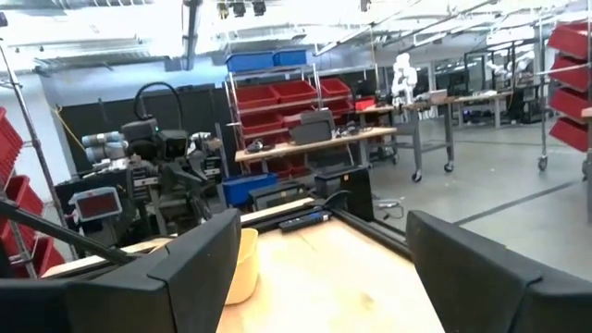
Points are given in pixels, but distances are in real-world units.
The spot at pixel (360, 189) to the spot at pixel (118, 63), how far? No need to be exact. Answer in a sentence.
My estimate is 3.8 m.
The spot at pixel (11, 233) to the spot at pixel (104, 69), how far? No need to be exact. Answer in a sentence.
My estimate is 3.7 m.
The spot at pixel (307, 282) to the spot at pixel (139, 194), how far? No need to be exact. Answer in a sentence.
My estimate is 0.3 m.
